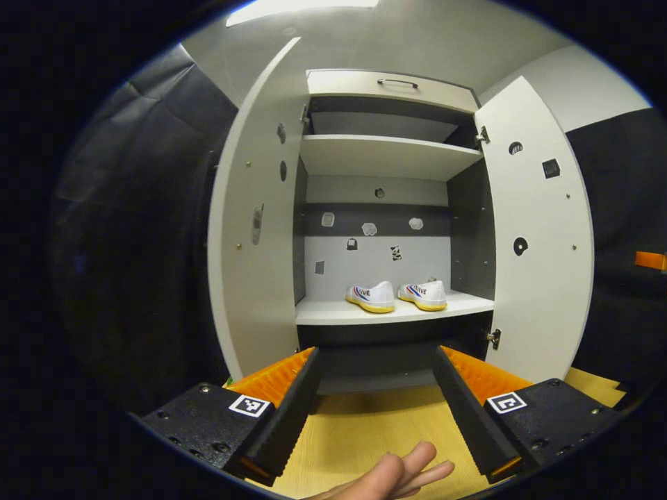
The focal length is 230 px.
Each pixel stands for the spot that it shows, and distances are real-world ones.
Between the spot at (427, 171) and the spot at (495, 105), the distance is 0.34m.
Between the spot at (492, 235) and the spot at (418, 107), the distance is 0.46m.
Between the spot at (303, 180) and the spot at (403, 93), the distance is 0.41m.
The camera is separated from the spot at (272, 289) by 0.30m.
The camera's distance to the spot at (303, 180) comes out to 0.63m.
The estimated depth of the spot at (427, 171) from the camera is 0.63m.
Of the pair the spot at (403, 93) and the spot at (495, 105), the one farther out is the spot at (403, 93).
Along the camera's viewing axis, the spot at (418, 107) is 0.48m out.
